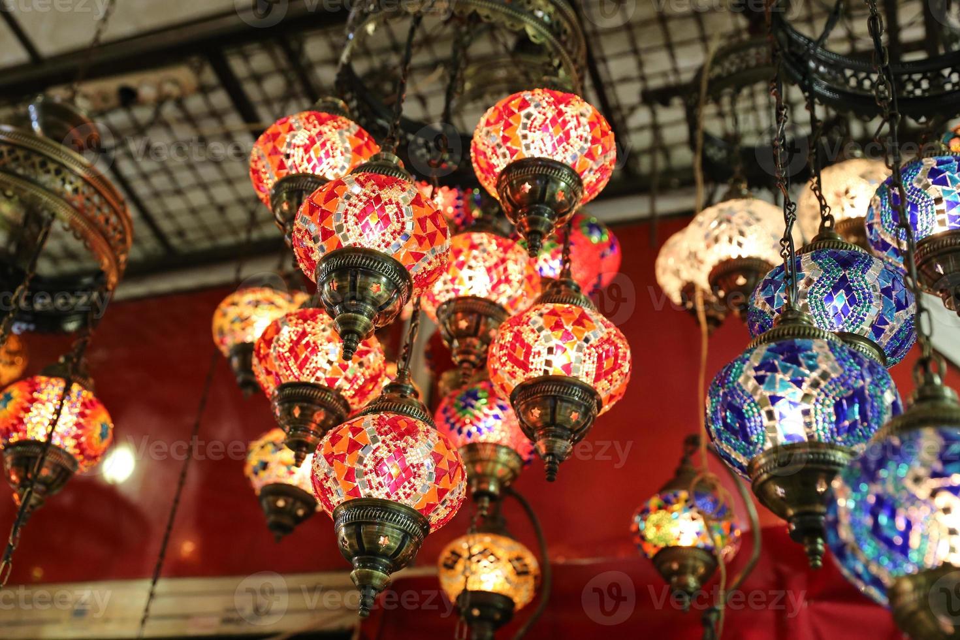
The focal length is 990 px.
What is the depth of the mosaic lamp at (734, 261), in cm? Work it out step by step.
Endpoints: (735, 198), (735, 311)
Physical size ≈ 34.1 cm
Apparent size = 311 - 198 = 113 px
Depth = focal length · physical size / apparent size = 990 · 34.1 / 113 = 298.8 cm
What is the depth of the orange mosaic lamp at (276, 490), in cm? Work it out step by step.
Endpoints: (263, 433), (302, 522)
Physical size ≈ 30.2 cm
Apparent size = √((302 - 263)² + (522 - 433)²) = 97 px
Depth = focal length · physical size / apparent size = 990 · 30.2 / 97 = 308.2 cm
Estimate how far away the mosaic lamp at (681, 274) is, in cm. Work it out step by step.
Endpoints: (665, 241), (711, 332)
Physical size ≈ 33.0 cm
Apparent size = √((711 - 665)² + (332 - 241)²) = 102 px
Depth = focal length · physical size / apparent size = 990 · 33.0 / 102 = 320.3 cm
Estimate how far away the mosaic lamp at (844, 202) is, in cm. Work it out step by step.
Endpoints: (803, 239), (885, 162)
Physical size ≈ 32.3 cm
Apparent size = √((885 - 803)² + (239 - 162)²) = 112 px
Depth = focal length · physical size / apparent size = 990 · 32.3 / 112 = 285.5 cm
